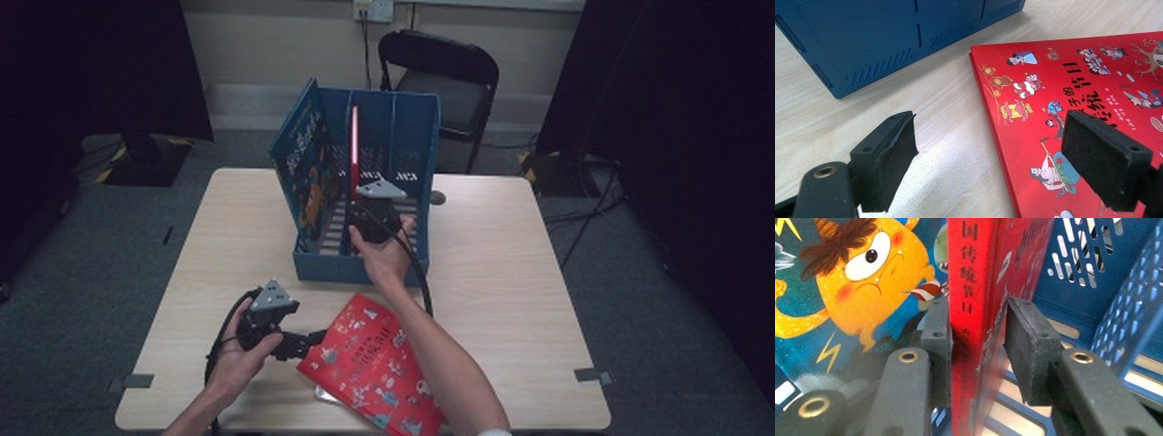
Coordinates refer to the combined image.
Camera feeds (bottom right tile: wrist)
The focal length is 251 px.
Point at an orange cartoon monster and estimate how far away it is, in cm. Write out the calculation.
Position in the image: (846, 273)
Opposite edges: (797, 336), (897, 221)
Size in pixels = √((897 - 797)² + (336 - 221)²) = 152 px
Real size ≈ 8.8 cm
Depth = focal length · real size / size in pixels = 251 · 8.8 / 152 = 14.5 cm
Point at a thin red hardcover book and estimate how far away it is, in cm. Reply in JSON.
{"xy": [976, 279], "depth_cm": 7.0}
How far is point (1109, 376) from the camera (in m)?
0.061
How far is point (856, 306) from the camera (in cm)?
15.8
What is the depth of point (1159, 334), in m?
0.239
